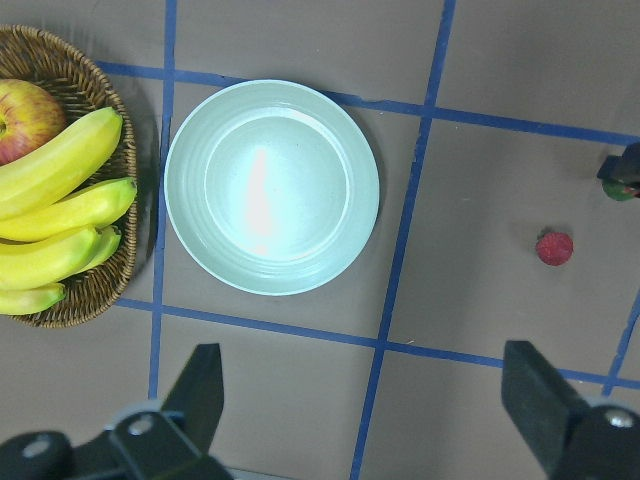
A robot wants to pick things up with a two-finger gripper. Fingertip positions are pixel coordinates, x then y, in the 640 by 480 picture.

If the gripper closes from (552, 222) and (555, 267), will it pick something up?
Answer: Yes

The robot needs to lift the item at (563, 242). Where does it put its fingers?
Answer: [[531, 266], [570, 224]]

